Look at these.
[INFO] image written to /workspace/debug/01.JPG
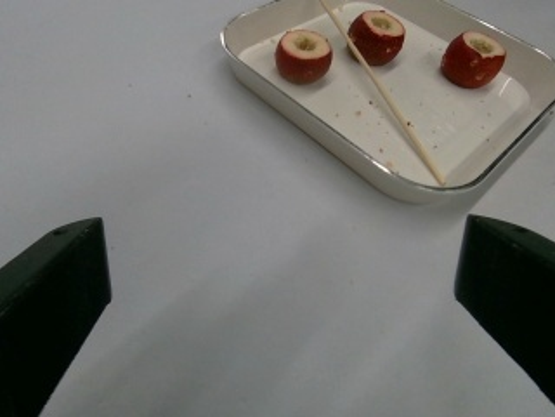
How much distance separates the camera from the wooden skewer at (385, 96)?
around 206 millimetres
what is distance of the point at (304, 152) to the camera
around 182 millimetres
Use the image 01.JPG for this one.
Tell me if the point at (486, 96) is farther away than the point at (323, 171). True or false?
true
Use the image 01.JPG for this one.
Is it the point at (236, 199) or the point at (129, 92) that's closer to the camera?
the point at (236, 199)
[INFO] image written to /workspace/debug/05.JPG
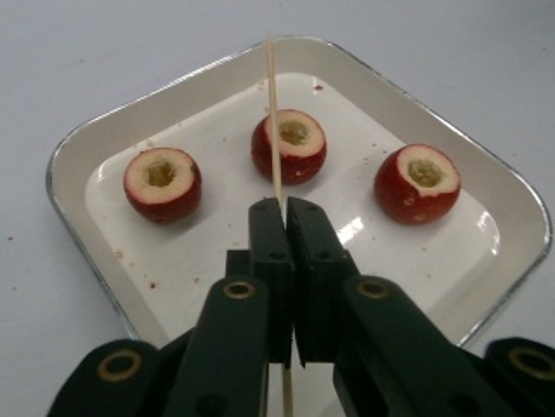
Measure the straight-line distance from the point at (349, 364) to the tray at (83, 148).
around 134 millimetres
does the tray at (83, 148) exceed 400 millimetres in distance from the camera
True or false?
false
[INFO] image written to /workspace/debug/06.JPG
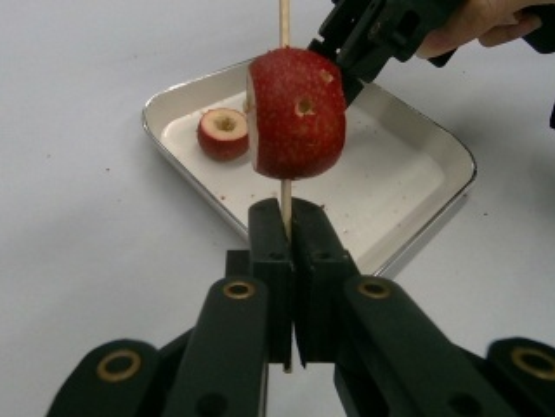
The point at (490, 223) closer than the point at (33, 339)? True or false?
false
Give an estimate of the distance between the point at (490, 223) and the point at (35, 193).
around 242 millimetres
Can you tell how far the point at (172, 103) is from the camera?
around 214 millimetres
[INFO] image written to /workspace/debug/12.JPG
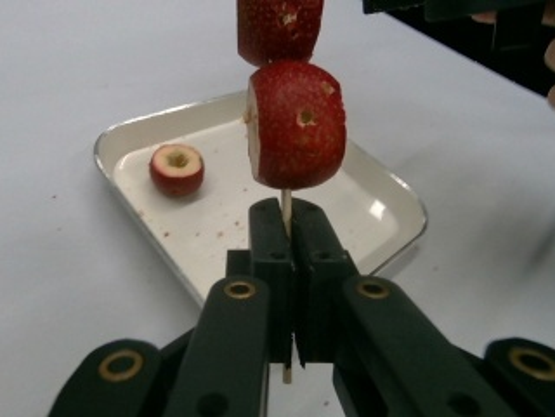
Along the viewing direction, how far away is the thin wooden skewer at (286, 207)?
around 98 millimetres
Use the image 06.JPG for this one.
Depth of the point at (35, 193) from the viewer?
around 172 millimetres
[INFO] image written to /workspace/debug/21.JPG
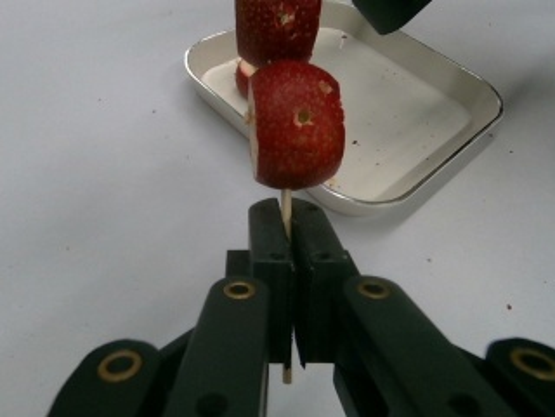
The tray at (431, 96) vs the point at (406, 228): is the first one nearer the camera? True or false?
false
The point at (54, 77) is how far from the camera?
around 212 millimetres
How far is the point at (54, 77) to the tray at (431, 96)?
around 236 millimetres
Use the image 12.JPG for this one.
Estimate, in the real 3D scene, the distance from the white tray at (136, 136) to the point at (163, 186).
around 46 millimetres
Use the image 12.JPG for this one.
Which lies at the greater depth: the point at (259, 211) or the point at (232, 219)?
the point at (232, 219)
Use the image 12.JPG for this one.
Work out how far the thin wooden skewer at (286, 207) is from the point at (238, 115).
around 183 millimetres
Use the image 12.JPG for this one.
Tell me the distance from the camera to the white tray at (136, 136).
around 216 millimetres
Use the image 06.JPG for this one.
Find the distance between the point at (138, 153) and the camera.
around 201 millimetres
